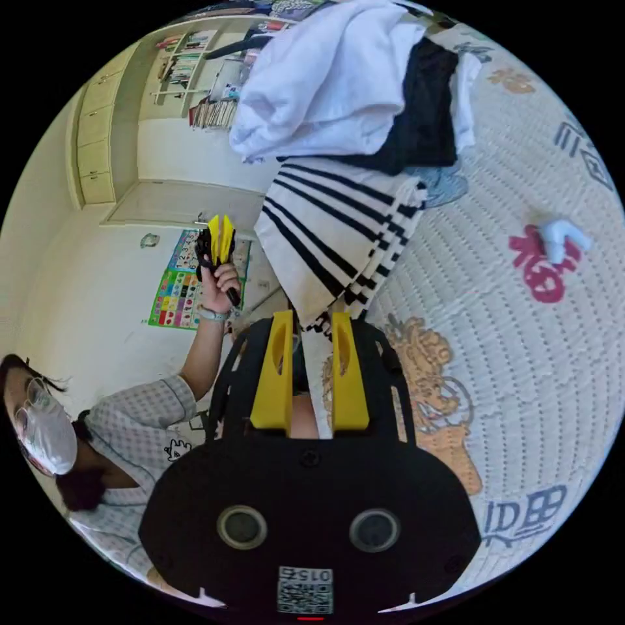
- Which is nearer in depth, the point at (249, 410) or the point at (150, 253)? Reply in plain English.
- Between the point at (249, 410) and the point at (150, 253), the lens is nearest to the point at (249, 410).
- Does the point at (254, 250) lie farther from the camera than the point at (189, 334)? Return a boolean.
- true
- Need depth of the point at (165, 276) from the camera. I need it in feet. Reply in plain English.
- The point at (165, 276) has a depth from the camera of 4.0 feet.
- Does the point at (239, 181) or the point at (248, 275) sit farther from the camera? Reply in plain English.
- Between the point at (239, 181) and the point at (248, 275), the more distant from the lens is the point at (239, 181).
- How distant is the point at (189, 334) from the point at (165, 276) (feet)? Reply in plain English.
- In the real scene, the point at (165, 276) and the point at (189, 334) are separated by 1.9 feet, point to point.
